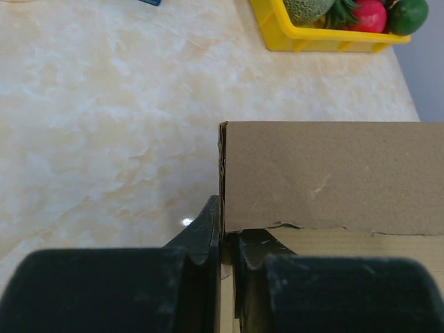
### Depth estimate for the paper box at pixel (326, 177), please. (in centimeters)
9.8 centimeters.

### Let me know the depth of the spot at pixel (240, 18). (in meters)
0.419 meters.

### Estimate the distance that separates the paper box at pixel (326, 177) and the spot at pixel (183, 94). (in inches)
10.6 inches.

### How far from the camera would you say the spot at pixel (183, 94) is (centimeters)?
33.5 centimeters.

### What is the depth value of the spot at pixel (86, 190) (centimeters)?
25.6 centimeters.

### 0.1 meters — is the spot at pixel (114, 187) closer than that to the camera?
No.

